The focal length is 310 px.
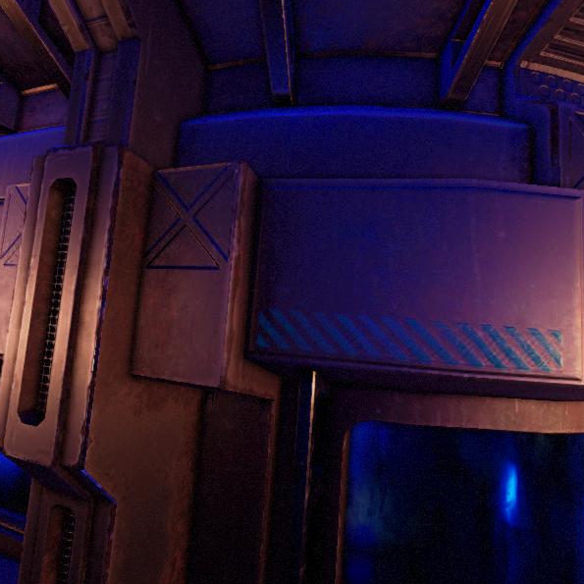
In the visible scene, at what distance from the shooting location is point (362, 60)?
148 centimetres

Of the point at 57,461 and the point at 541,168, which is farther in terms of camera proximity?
the point at 541,168

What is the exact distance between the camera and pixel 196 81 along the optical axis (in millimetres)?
1538

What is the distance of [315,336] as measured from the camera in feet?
3.54

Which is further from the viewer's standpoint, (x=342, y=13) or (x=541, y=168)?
(x=342, y=13)

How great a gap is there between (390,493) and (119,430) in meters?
1.46

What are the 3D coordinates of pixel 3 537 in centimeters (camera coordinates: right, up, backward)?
(-193, -165, -207)

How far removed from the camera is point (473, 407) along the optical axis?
4.97 feet

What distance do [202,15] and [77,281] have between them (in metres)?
1.31

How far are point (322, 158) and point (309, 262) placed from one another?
46 centimetres

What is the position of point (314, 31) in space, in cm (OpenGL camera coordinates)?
(10, 116, -142)

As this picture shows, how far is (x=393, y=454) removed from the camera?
1.74 m

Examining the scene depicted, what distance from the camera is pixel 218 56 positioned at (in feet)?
5.15

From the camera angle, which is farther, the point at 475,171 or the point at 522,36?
the point at 522,36

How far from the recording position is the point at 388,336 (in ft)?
3.42

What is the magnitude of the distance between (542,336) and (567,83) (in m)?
1.24

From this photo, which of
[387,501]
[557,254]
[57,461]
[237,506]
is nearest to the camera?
[57,461]

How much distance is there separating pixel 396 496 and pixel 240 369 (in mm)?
1298

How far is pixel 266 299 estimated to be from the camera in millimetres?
1119

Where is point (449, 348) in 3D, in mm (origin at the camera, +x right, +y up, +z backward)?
(504, -184, -1009)

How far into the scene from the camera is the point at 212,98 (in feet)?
5.26

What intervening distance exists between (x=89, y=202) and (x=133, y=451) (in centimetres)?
87

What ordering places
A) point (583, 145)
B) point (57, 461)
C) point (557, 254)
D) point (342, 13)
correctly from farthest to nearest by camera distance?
point (342, 13)
point (583, 145)
point (557, 254)
point (57, 461)
